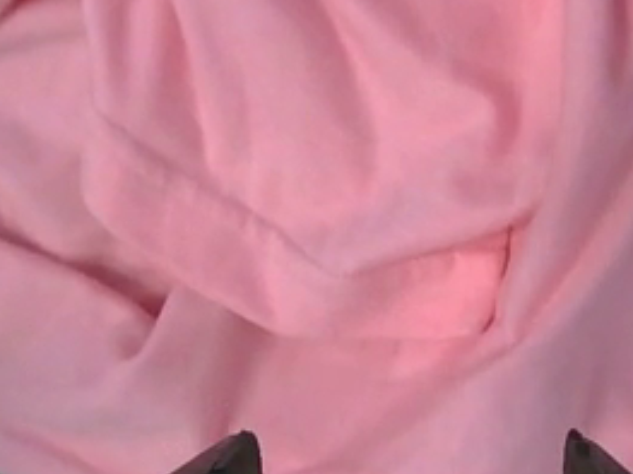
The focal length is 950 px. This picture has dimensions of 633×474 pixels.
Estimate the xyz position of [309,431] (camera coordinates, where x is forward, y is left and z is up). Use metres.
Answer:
(0.268, 0.002, -0.056)

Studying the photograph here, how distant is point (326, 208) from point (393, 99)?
0.033 m

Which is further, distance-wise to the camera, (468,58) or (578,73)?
(468,58)

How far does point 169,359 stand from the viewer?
27.1cm

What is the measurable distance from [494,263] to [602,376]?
4.2 centimetres

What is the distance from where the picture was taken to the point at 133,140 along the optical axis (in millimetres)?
267

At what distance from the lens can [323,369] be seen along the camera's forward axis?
0.268m

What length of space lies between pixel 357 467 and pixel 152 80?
0.118 meters

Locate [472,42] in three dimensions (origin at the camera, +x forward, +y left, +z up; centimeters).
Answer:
(24.2, -4.0, 4.9)

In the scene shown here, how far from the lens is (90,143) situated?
0.272m

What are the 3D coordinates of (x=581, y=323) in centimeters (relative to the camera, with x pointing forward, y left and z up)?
(23.4, -6.7, -2.2)

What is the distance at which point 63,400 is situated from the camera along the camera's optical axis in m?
0.286

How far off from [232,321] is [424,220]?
6.3 centimetres

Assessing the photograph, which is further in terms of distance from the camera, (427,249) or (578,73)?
(427,249)

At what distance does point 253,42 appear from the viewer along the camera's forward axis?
0.259 metres

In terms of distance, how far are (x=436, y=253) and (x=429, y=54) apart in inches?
2.02

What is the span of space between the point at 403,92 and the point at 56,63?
0.103 meters

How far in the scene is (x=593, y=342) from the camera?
237mm

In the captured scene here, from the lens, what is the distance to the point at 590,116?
0.222 m

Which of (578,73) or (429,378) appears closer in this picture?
(578,73)

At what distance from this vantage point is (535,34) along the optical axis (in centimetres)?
23.6
